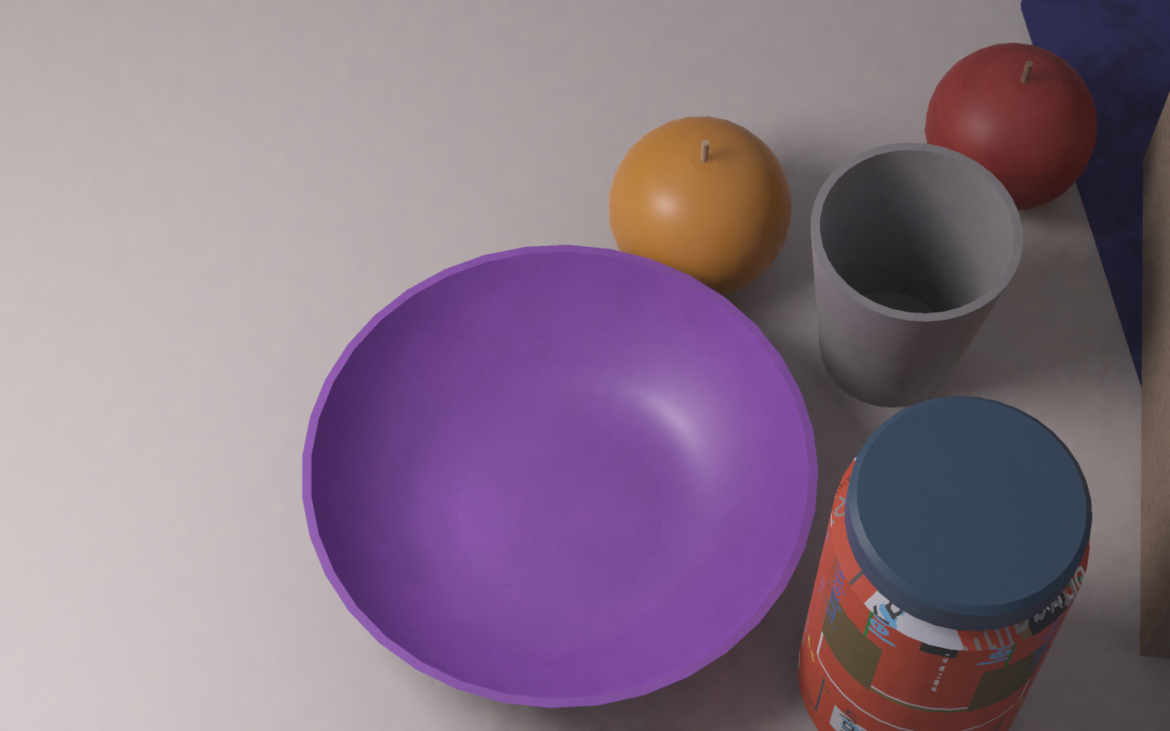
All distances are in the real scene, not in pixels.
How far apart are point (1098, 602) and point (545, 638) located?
0.611ft

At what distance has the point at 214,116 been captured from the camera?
0.836 meters

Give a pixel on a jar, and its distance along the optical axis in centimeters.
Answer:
(944,571), 59.6 centimeters

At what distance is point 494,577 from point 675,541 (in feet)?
0.206

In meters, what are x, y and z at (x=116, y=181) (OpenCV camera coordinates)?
(-0.175, -0.069, 0.822)

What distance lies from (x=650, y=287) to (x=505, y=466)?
79 millimetres

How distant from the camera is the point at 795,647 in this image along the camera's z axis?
28.80 inches

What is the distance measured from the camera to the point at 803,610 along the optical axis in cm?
73.8

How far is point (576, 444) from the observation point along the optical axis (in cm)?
76.4

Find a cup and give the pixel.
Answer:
(908, 260)

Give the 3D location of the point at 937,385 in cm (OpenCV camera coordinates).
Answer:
(12.3, 0.7, 76.8)

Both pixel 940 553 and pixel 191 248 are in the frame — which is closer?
pixel 940 553

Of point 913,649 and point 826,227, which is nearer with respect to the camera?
point 913,649

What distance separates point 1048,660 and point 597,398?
177mm

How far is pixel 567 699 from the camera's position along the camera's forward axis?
67.9 centimetres

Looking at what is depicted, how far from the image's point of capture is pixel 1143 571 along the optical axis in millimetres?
739

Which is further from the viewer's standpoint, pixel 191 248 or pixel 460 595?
pixel 191 248

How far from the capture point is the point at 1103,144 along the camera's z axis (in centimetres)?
82.9

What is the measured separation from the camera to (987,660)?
614mm
